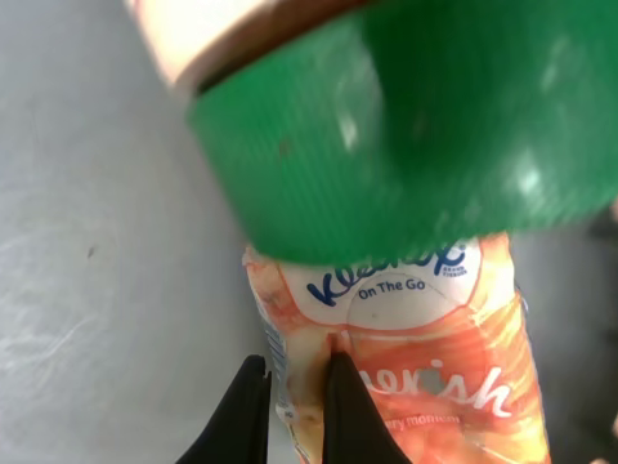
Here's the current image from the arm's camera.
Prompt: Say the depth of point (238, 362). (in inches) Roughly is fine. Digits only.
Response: 4

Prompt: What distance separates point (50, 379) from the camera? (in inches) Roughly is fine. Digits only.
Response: 4

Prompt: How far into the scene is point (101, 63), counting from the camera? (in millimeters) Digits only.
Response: 84

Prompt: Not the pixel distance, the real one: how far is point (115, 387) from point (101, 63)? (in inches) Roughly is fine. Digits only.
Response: 3

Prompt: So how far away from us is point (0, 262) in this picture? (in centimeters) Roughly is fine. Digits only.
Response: 9

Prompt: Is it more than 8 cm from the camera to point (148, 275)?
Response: yes

